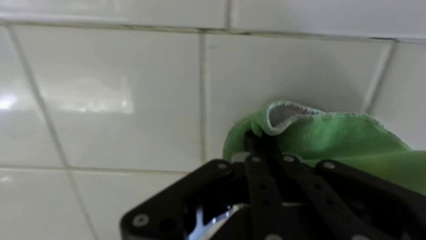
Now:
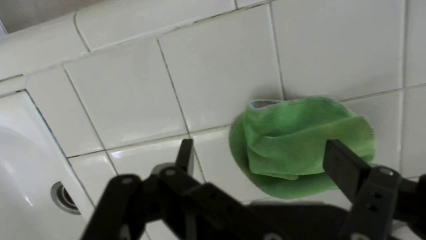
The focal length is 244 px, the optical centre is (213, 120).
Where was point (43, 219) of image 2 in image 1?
out of view
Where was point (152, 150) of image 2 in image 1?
out of view
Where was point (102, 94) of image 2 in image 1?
out of view
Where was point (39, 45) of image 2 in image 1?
out of view
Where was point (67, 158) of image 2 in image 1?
out of view
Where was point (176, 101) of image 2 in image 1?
out of view
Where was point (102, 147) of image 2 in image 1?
out of view
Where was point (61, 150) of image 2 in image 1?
out of view
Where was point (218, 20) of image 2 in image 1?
out of view
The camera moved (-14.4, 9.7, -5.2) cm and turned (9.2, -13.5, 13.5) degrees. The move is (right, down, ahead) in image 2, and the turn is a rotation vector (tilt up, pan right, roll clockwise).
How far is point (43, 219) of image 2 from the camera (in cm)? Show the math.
In image 1: out of view, so can't triangulate
Depth ≈ 63.0 cm
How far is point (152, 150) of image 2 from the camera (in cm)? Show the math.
In image 1: out of view, so can't triangulate
Depth ≈ 29.8 cm
